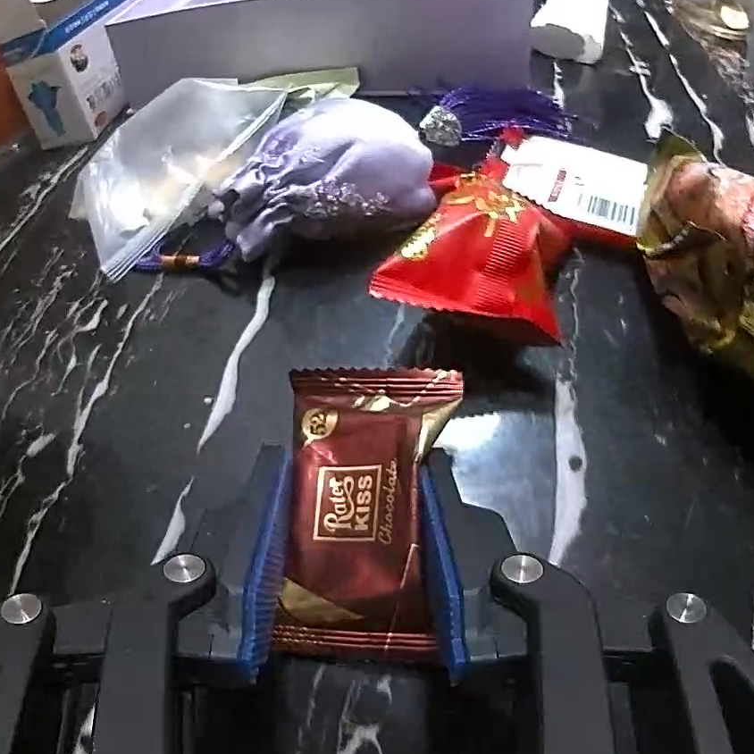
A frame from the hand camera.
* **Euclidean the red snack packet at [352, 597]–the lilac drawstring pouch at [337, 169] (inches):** 4.9
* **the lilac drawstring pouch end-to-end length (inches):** 2.8
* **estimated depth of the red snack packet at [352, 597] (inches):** 3.8
